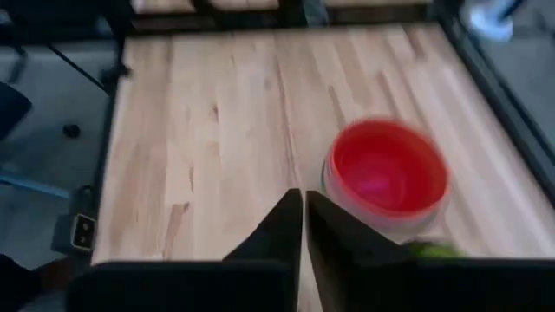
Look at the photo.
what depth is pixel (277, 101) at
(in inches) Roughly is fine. 21 inches.
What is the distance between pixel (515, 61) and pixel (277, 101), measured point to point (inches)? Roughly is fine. 86 inches.
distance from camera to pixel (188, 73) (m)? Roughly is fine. 0.57 meters.
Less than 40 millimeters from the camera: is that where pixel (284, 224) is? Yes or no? No.
